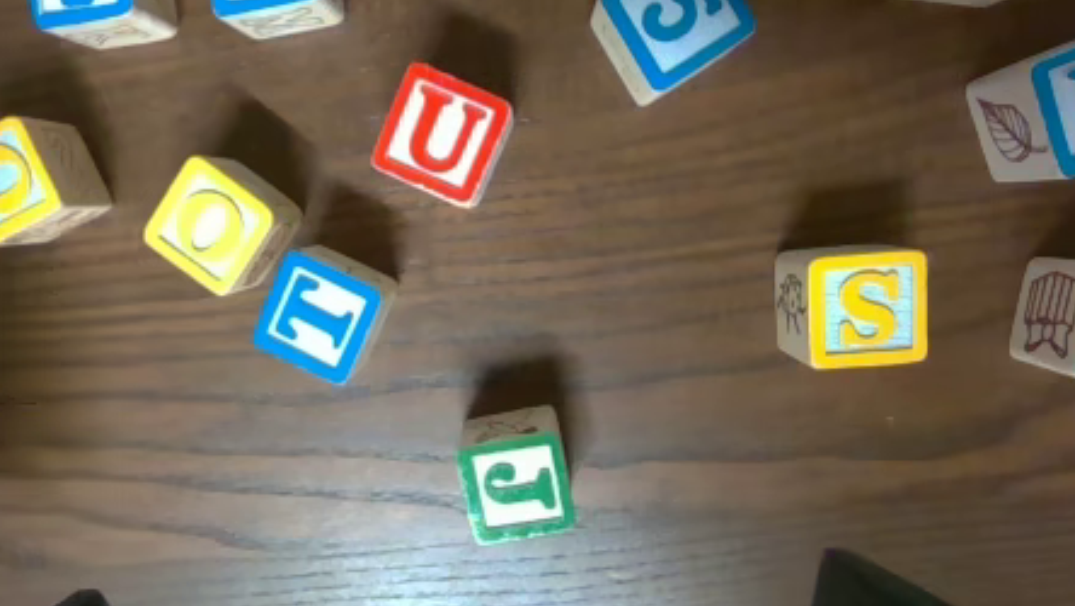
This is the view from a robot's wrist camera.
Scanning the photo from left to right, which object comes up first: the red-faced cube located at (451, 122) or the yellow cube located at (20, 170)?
The yellow cube
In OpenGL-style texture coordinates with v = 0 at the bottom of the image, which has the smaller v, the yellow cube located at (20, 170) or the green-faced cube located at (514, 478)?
The green-faced cube
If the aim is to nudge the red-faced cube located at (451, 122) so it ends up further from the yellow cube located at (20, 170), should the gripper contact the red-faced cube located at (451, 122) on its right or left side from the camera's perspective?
Left
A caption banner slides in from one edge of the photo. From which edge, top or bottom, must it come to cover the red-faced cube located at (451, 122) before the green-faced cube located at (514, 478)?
Top
